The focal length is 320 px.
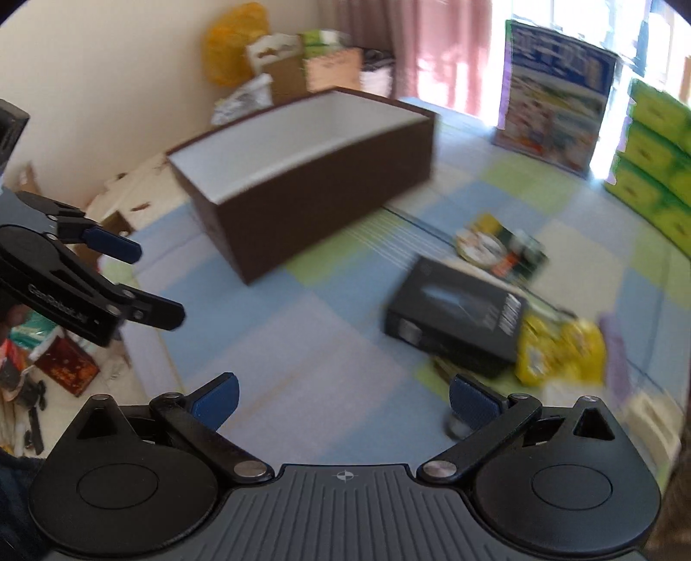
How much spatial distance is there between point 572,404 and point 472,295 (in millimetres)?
141

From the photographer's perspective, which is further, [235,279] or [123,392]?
[123,392]

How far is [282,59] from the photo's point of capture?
1.20m

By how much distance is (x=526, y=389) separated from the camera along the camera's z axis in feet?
0.85

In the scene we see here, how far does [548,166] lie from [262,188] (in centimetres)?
55.1

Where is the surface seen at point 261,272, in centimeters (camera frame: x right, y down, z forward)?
(-9.9, -2.8, 36.9)

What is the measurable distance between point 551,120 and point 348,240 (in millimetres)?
465

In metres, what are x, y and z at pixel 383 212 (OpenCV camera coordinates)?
(0.053, -0.118, 0.441)

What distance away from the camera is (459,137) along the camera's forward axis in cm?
58.9

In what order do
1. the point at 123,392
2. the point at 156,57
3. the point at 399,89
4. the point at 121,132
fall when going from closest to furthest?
the point at 123,392 → the point at 156,57 → the point at 121,132 → the point at 399,89

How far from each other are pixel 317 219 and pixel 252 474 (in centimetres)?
34.7

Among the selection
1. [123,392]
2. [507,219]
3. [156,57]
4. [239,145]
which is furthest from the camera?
[156,57]

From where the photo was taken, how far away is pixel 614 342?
0.25m

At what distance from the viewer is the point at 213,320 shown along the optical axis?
0.34m

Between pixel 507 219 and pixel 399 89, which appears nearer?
pixel 507 219

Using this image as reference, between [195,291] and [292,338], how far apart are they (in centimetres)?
15.1

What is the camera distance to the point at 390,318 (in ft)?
0.95

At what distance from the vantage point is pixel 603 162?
0.44 metres

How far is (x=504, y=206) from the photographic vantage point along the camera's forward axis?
434 mm

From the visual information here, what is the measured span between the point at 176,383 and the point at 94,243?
16.2 cm

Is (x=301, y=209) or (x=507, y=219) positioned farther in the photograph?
(x=507, y=219)

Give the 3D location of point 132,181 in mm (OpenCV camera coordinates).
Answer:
(-1060, -569, 1268)

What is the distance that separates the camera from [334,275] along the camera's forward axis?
1.215 ft
